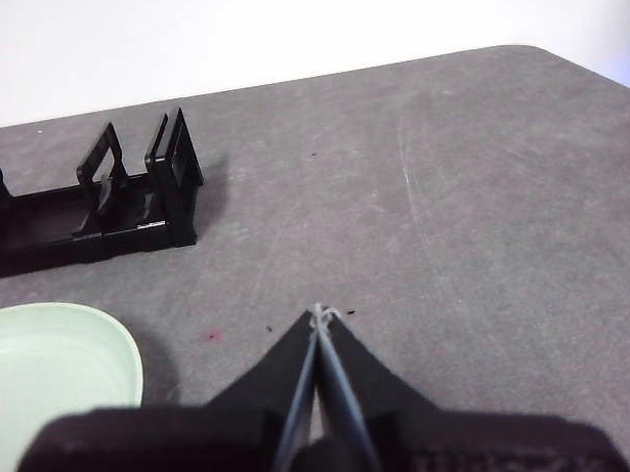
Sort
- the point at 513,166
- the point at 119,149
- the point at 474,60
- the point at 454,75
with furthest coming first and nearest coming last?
the point at 474,60 → the point at 454,75 → the point at 119,149 → the point at 513,166

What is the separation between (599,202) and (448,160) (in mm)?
138

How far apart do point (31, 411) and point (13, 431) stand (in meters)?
0.013

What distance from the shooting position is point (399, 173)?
440 millimetres

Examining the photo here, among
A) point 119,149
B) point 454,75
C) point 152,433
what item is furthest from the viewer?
point 454,75

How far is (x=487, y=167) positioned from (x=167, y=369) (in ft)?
1.052

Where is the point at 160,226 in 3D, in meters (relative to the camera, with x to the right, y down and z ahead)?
(-0.124, -0.007, 0.374)

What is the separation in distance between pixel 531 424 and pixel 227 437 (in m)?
0.037

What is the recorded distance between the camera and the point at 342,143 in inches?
20.12

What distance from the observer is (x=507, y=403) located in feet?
0.758

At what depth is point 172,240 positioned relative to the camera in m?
0.381

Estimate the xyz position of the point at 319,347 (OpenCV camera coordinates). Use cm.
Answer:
(0.1, 2.7, 11.1)

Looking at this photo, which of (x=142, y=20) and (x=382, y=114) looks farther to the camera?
(x=142, y=20)

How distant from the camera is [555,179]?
1.289 feet

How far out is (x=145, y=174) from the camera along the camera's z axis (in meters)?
0.457

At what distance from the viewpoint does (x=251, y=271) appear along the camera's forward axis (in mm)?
345

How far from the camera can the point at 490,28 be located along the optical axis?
0.711 m

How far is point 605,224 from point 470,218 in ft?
0.307

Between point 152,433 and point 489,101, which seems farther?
point 489,101

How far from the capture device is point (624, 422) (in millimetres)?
216

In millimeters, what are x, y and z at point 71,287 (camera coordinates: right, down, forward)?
(-186, 39, 358)

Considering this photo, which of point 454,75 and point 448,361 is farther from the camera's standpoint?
point 454,75

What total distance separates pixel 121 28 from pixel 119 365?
0.562m
